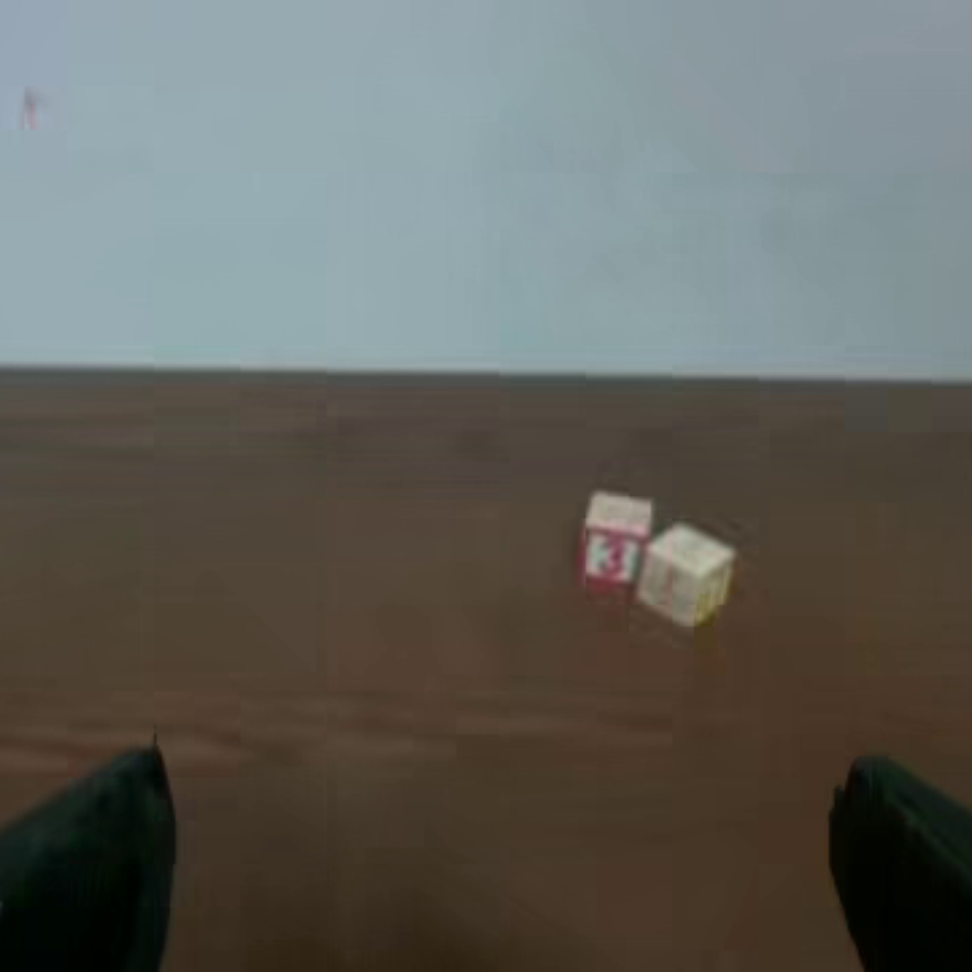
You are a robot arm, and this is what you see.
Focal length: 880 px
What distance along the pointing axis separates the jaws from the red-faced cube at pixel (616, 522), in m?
0.288 m.
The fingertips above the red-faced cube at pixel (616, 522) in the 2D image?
No.
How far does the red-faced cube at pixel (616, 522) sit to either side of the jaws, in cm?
Right: 5.2 cm.
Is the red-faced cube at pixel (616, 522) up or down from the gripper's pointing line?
Down.
